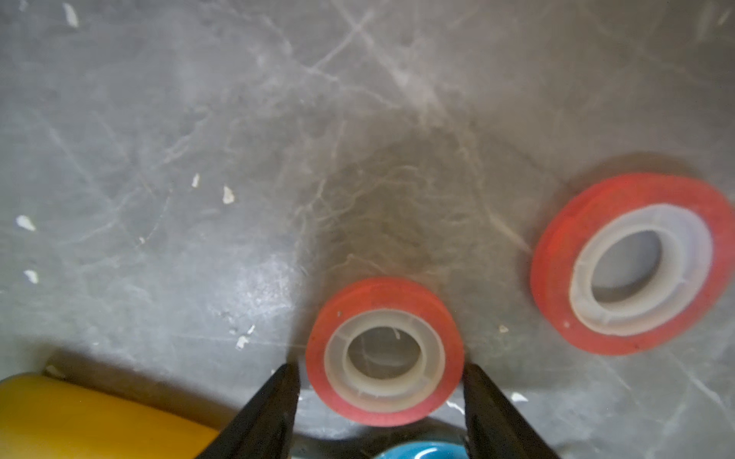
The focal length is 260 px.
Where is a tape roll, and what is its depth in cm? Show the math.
Position in the image: (381, 301)
Edge pixels: (319, 396), (447, 310)
Size in pixels = √((447 − 319)² + (396 − 310)²) = 154 px
Real size ≈ 5.2 cm
Depth = focal length × real size / size in pixels = 260 × 5.2 / 154 = 8.8 cm
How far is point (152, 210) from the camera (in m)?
0.079
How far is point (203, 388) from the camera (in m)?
0.099
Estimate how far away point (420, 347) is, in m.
0.088
